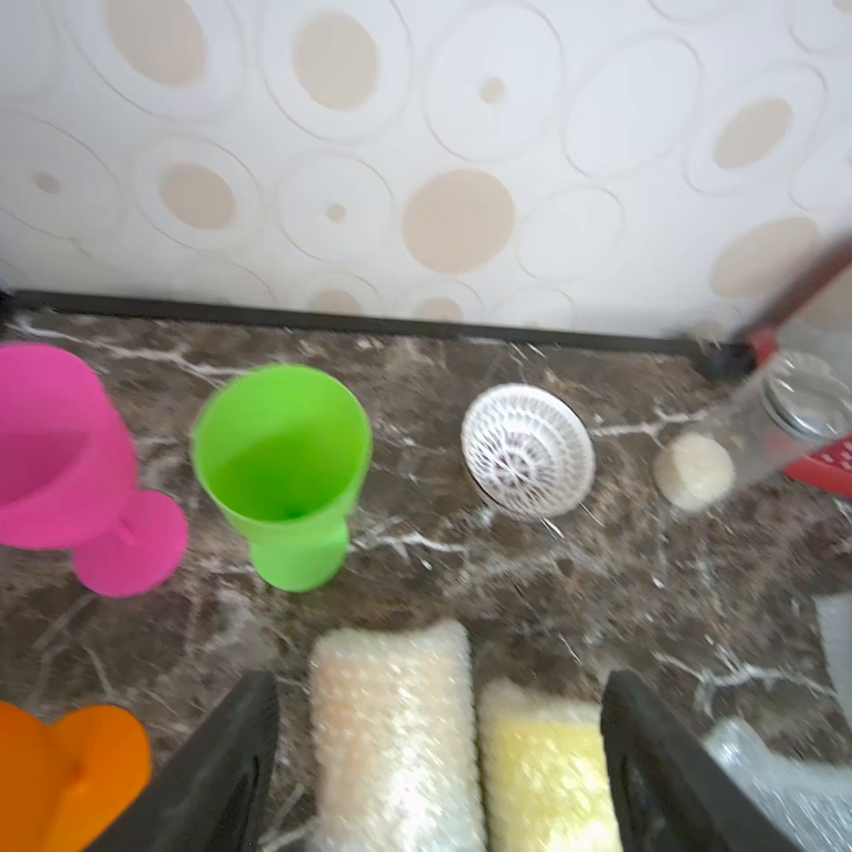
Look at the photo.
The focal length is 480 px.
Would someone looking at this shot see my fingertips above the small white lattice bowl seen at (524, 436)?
No.

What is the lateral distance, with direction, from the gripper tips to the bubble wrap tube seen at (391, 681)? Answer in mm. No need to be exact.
Looks like 26mm left.

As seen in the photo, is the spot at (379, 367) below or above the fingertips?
The spot at (379, 367) appears above the fingertips in the photo.

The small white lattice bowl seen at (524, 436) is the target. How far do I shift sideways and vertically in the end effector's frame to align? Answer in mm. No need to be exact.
It's 78mm right and 118mm down.

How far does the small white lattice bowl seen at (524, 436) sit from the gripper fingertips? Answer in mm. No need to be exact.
353mm, roughly.

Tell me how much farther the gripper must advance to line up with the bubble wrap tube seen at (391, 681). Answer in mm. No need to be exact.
Close to 113mm.

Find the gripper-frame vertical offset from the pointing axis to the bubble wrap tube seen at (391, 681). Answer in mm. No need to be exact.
Move the gripper 149mm down.

